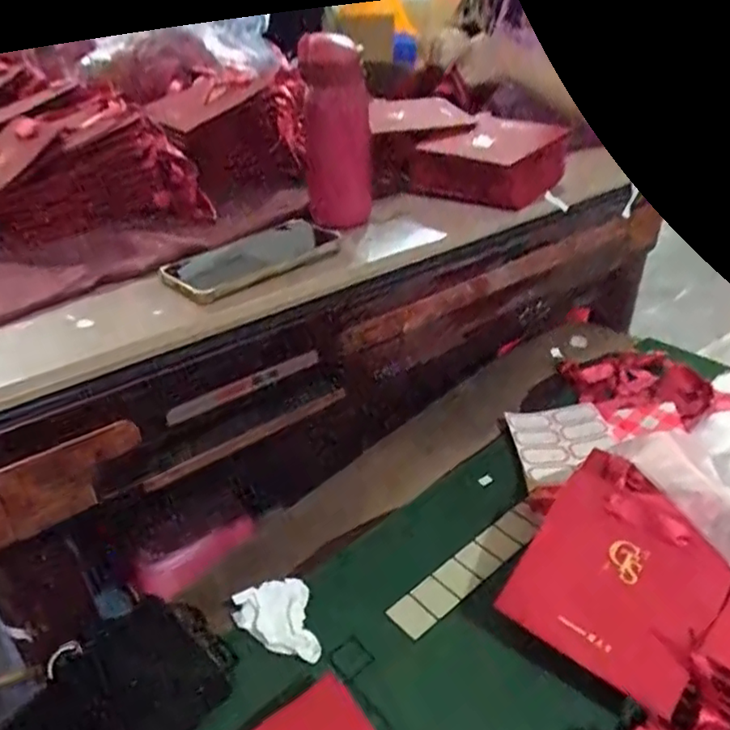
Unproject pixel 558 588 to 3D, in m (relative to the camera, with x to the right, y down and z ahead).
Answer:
(0.154, 0.179, 0.499)

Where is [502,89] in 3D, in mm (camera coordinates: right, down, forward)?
(228, -456, 1034)

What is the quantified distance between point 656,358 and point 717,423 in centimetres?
12.8

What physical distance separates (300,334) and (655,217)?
0.611 metres

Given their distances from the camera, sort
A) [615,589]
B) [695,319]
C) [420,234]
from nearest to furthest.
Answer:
[615,589]
[420,234]
[695,319]

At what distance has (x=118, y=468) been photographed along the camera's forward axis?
479mm

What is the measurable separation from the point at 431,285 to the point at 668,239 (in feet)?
5.378

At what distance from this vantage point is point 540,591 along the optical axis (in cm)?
50.1

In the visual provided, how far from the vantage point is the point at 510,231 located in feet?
2.201

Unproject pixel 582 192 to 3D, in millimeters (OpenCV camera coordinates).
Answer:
(263, -209, 758)

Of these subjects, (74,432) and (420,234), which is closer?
(74,432)

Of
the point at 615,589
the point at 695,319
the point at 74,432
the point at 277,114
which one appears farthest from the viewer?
the point at 695,319

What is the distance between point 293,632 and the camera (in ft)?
1.778

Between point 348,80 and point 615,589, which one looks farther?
point 348,80

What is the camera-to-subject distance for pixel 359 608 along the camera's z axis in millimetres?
561

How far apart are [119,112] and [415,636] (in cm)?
60.4

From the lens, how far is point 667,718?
439 millimetres

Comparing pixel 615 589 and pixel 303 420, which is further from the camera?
pixel 303 420

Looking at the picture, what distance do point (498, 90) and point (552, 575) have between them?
0.822 meters

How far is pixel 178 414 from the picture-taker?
49.8 cm

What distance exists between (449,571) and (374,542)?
0.077 m

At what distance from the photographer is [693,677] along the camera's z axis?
17.36 inches

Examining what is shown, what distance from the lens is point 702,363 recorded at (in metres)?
0.841
